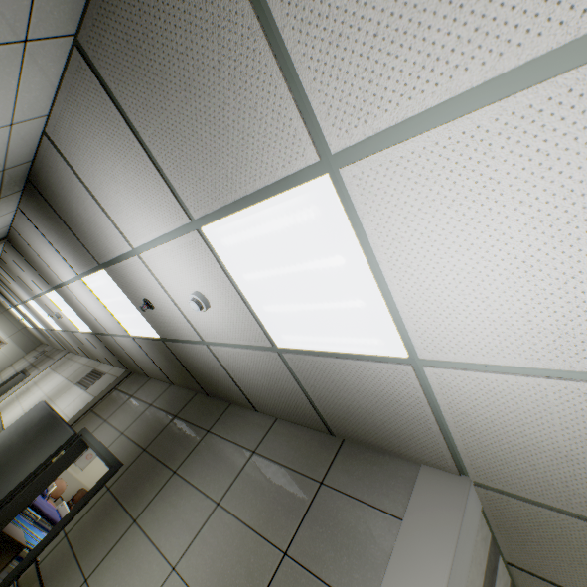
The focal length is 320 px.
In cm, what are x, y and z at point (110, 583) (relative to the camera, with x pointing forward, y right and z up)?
(250, -145, -230)

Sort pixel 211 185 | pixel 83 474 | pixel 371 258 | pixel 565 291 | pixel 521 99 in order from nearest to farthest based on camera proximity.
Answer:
pixel 521 99
pixel 565 291
pixel 371 258
pixel 211 185
pixel 83 474

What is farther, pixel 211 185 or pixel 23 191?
pixel 23 191

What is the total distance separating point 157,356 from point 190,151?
339 cm

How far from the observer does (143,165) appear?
1.80 meters

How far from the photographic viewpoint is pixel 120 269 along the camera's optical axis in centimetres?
302

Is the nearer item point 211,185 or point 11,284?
point 211,185

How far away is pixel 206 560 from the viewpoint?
2284 mm

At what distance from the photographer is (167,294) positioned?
277 centimetres

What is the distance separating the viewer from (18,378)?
9.50m

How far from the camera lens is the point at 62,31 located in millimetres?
1423

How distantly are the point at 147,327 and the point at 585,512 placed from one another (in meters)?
3.83

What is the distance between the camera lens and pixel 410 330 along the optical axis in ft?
4.71

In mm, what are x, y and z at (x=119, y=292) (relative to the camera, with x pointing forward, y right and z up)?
(3467, -1903, 10)

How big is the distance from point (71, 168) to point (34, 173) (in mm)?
763

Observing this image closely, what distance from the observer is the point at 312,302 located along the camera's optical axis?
5.60 feet

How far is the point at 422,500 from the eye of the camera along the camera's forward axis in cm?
193

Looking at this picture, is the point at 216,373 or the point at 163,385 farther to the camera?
the point at 163,385

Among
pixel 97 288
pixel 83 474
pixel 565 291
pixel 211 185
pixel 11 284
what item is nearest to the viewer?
pixel 565 291

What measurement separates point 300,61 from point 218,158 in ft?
1.93

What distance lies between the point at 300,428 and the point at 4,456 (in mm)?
5016

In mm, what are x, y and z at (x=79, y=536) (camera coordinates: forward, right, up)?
(3089, -2092, -2383)

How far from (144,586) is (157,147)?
3038 millimetres
